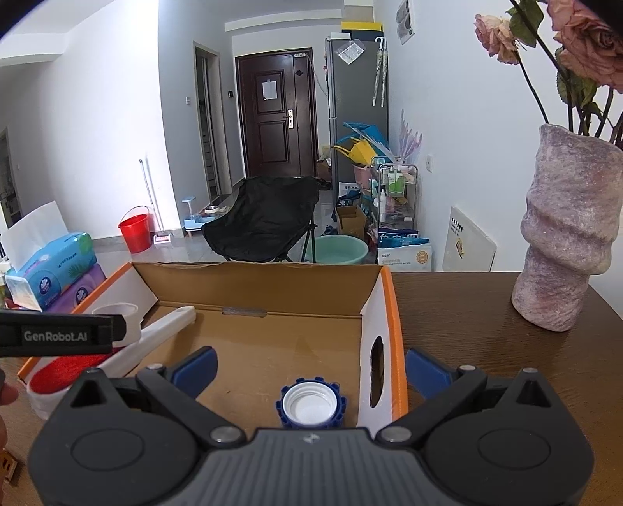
- Can you tell how much farther the camera is from the spot at column 298, row 42 than from the spot at column 162, row 126?
- 118.2 cm.
- Depth of the spot at column 231, row 91 minus depth of the spot at column 86, row 278?
- 317.6 cm.
- what is distance of the blue bottle cap at pixel column 310, row 405 to the camera
- 20.8 cm.
- Please tell me the depth of the spot at column 310, row 276 as seen from the camera.
- 30.7 cm.
- Which sits closer to the camera, the spot at column 395, row 317 or the spot at column 162, row 326, in this frame?
- The spot at column 395, row 317.
